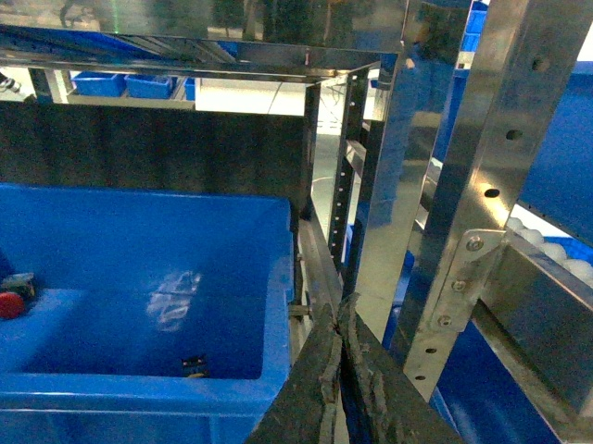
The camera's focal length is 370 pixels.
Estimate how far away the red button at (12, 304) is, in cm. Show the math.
Physical size ≈ 3.7 cm
Opposite edges: (12, 292), (12, 318)
Apparent size = 318 - 292 = 26 px
Distance = focal length × physical size / apparent size = 370 × 3.7 / 26 = 52.7 cm
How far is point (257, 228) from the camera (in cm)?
53.0
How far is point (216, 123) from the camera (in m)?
0.49
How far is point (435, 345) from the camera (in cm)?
39.8
